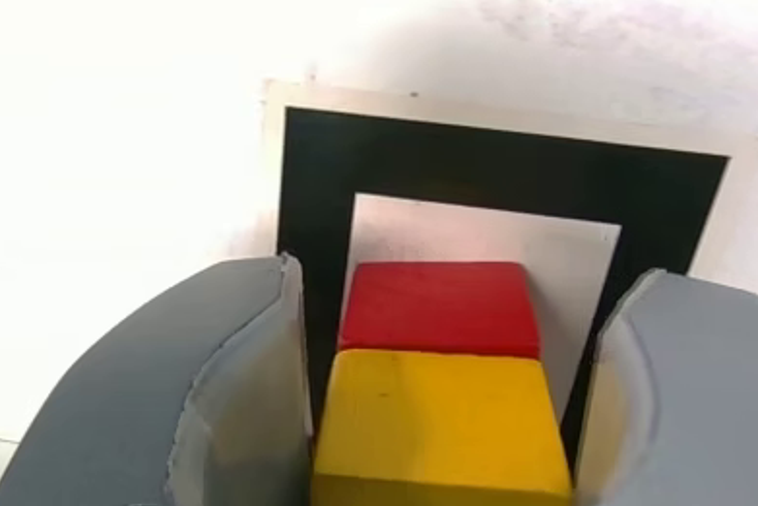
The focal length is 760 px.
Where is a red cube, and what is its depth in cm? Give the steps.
Position in the image: (472, 309)
Opposite edges: (347, 302), (533, 310)
Span in pixels = √((533 - 347)² + (310 - 302)²) = 186 px
Real span ≈ 3.9 cm
Depth = focal length × real span / span in pixels = 760 × 3.9 / 186 = 15.9 cm
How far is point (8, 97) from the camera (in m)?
0.178
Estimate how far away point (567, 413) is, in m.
0.196
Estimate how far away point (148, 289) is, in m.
0.198
